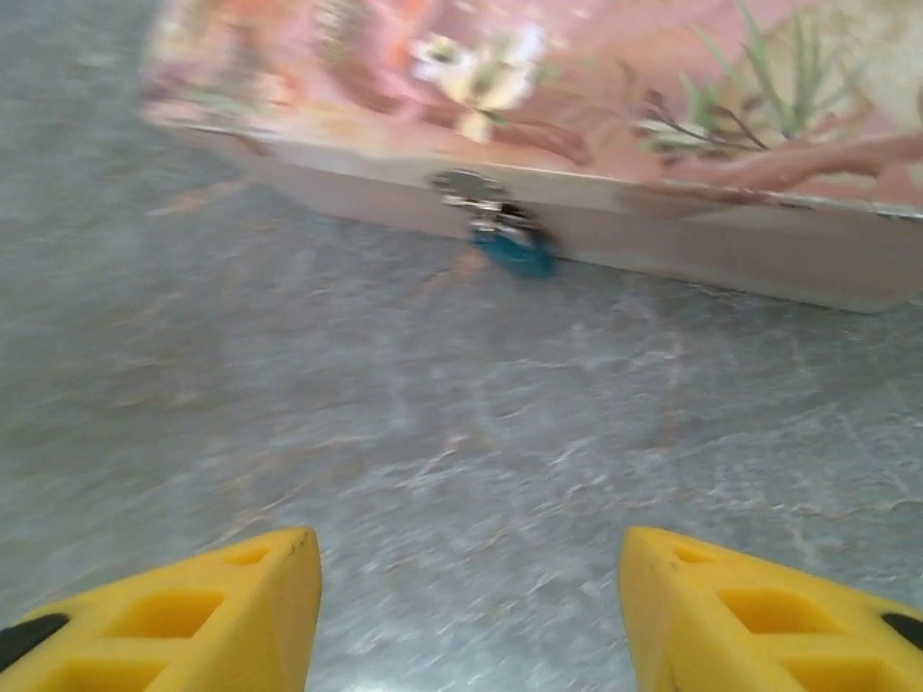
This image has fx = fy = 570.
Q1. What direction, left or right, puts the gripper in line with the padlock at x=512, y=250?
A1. right

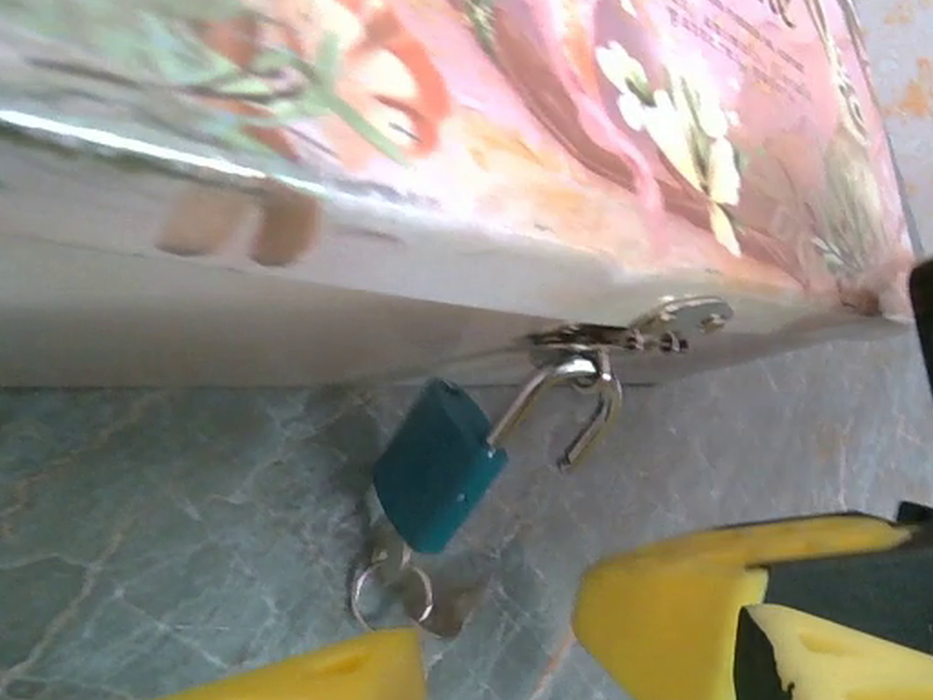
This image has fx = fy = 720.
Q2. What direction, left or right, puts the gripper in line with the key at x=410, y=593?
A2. left

